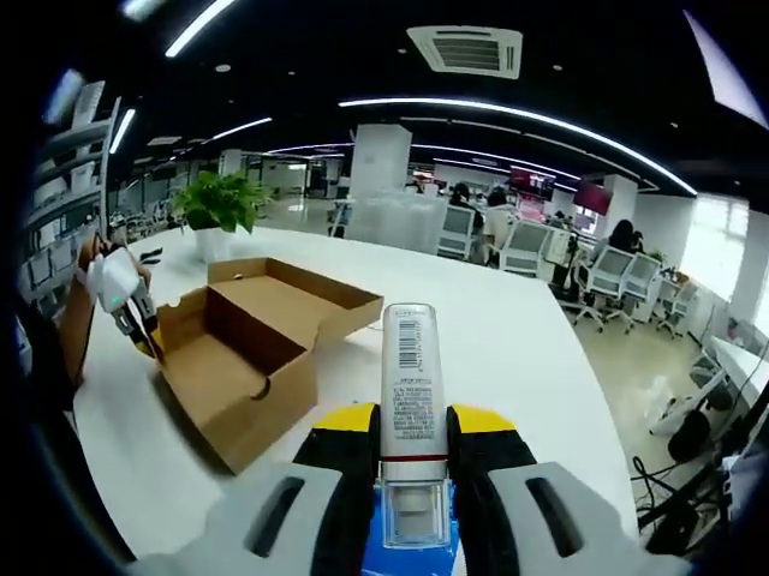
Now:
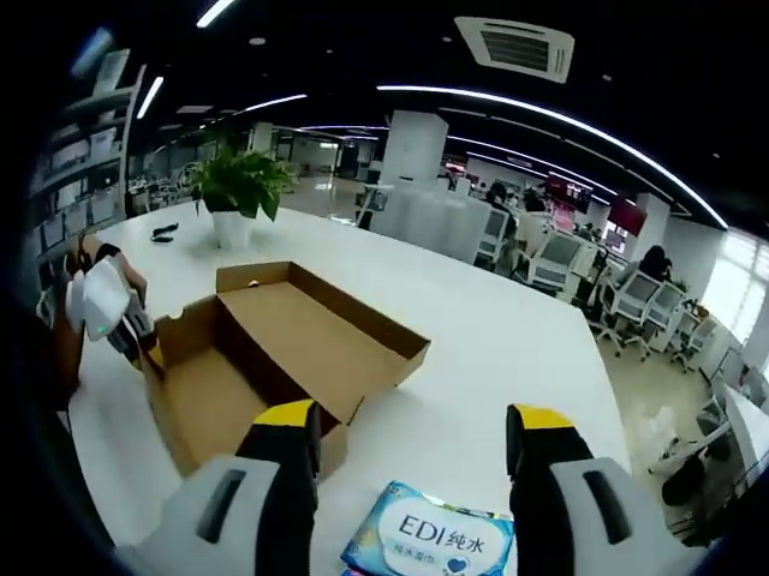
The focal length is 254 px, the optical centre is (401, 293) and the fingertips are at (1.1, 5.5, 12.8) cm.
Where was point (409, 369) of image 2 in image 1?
[365, 320]
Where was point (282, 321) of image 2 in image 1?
[263, 297]
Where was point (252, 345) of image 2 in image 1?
[243, 315]
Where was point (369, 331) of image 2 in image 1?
[331, 299]
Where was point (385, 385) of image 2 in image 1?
[342, 326]
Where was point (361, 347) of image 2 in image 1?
[325, 309]
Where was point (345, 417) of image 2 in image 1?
[310, 344]
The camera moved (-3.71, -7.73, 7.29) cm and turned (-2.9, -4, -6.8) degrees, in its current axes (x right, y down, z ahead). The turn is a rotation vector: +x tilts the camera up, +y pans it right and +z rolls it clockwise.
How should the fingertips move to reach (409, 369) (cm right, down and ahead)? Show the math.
Match in image 1: (365, 320)
Lens distortion: small
With the camera's turn undone = (365, 320) rotated by (2.9, 4, 6.8) degrees = (381, 304)
Parallax in y = 304 − 369 = -65 px
Pixels from centre = 304 − 293 = 11 px
Depth = (focal length × move down − pixels from centre × move ahead) ÷ parallax = (254 × (-7.73) − 11 × 7.29) ÷ (-65) = (-1963.42 − 80.19) ÷ (-65) = -2043.61 ÷ (-65) = 31.4 cm
Right of the camera ≈ 1.1 cm
Down from the camera ≈ 9.8 cm
Offset = (right, down, depth) − fingertips = (1.1, 9.8, 31.4) − (1.1, 5.5, 12.8) = (0.0, 4.3, 18.6) cm
Between the fingers? no
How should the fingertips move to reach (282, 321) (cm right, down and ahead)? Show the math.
Match in image 1: (263, 297)
Lens distortion: too large to triangulate
Depth by eye ≈ 32.4 cm
Right of the camera ≈ -16.4 cm
Down from the camera ≈ 3.8 cm
Offset = (right, down, depth) − fingertips = (-16.4, 3.8, 32.4) − (1.1, 5.5, 12.8) = (-17.5, -1.7, 19.6) cm
Between the fingers? no
